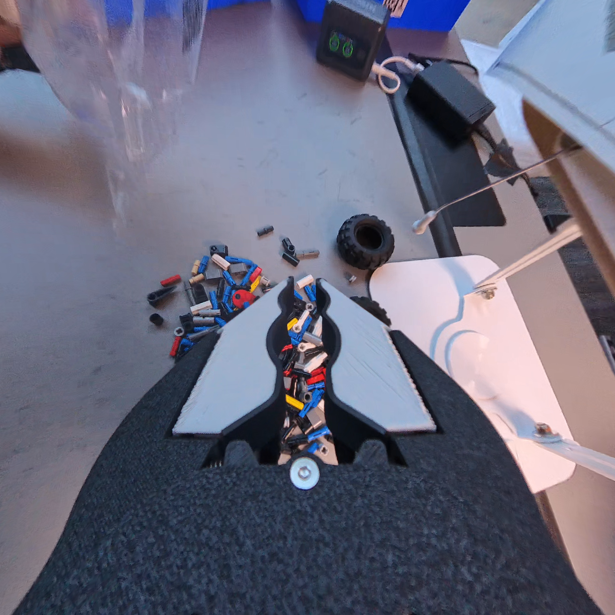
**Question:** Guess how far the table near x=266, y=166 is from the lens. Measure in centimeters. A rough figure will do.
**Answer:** 27 centimeters

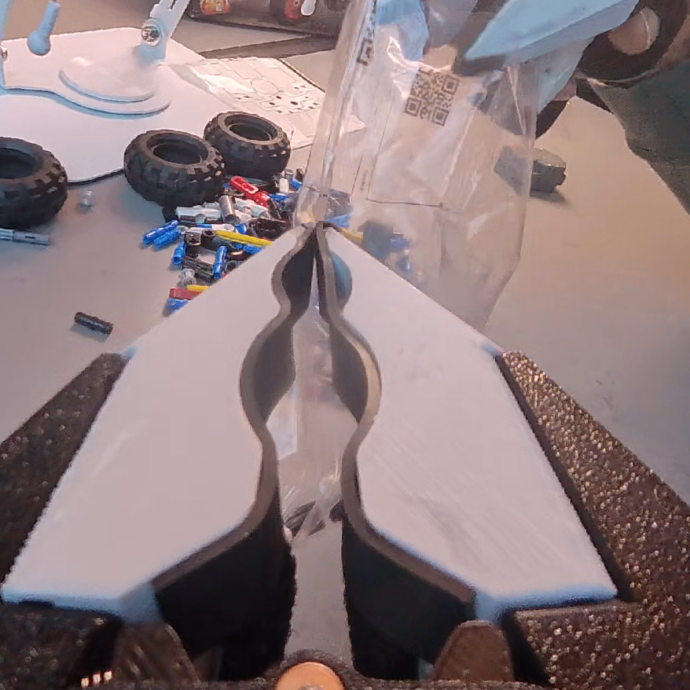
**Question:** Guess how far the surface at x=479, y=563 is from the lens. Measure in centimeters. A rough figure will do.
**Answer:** 7 centimeters

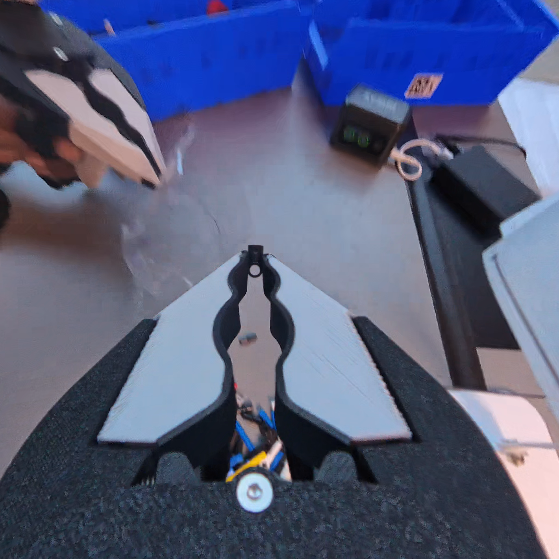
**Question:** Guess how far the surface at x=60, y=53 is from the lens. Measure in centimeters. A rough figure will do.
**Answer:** 21 centimeters

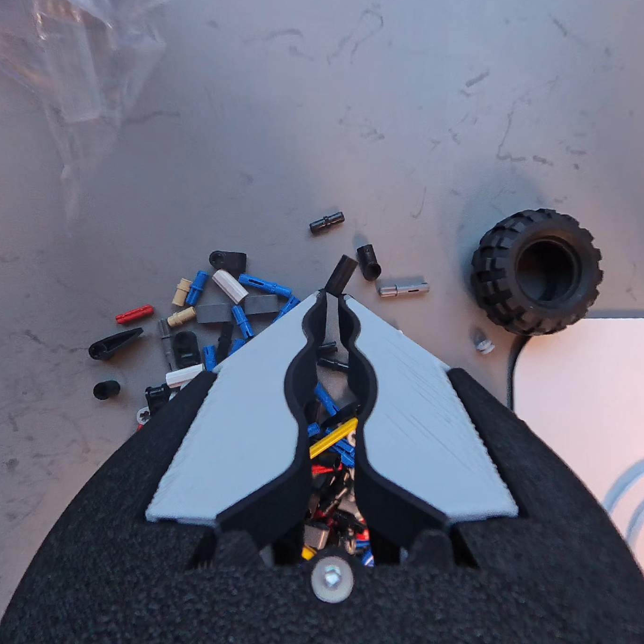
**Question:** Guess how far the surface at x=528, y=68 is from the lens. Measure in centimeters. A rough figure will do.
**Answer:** 19 centimeters

